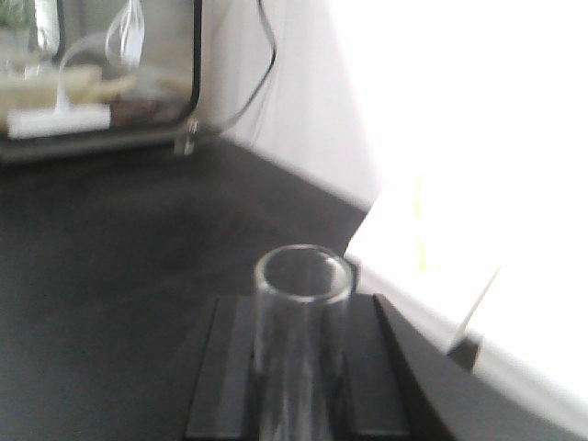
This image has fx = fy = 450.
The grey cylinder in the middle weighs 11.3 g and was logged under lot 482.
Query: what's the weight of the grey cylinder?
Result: 11.3 g
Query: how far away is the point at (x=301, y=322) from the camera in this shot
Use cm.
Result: The point at (x=301, y=322) has a depth from the camera of 9.1cm.
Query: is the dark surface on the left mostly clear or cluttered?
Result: mostly clear
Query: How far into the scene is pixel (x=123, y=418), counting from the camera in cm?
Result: Seen from the camera, pixel (x=123, y=418) lies at a depth of 7.2cm.
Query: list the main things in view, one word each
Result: cylinder, table, cable
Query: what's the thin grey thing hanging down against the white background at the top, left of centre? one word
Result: cable
